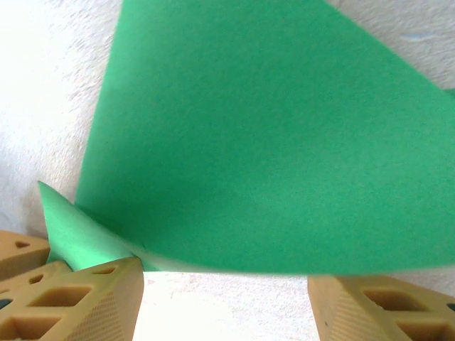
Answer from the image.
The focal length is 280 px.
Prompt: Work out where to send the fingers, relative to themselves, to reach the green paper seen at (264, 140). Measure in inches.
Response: right by 0.4 / up by 1.8 / back by 0.0

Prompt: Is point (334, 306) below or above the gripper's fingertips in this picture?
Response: below

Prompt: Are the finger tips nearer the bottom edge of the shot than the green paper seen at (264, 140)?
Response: yes

